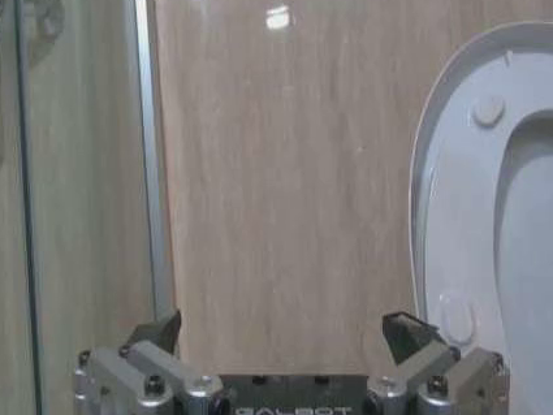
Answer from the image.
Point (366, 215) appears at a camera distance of 81 cm.
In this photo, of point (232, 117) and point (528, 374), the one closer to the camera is point (528, 374).
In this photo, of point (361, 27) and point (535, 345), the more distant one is point (361, 27).
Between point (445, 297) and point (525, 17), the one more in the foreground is point (445, 297).
